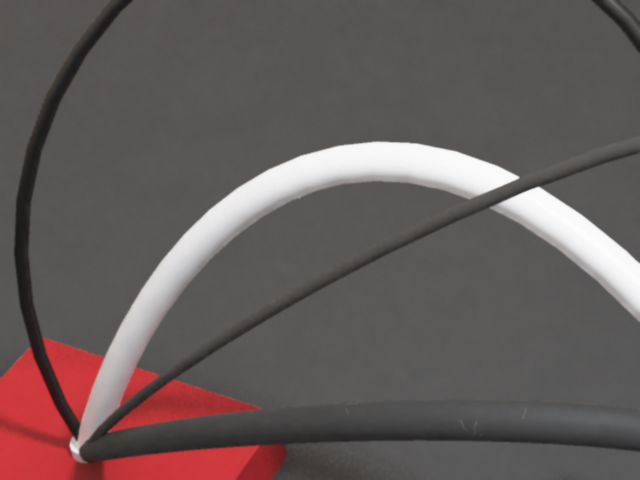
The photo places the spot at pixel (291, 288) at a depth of 679 millimeters.
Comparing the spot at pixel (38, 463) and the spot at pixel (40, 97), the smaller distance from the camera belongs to the spot at pixel (38, 463).
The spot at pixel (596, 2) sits 364 millimeters from the camera.
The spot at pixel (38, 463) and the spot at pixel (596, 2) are 305 millimeters apart.
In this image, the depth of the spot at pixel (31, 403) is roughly 589 millimeters.
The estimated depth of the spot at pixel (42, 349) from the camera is 521 millimeters.
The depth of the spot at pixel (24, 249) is 484 millimeters.
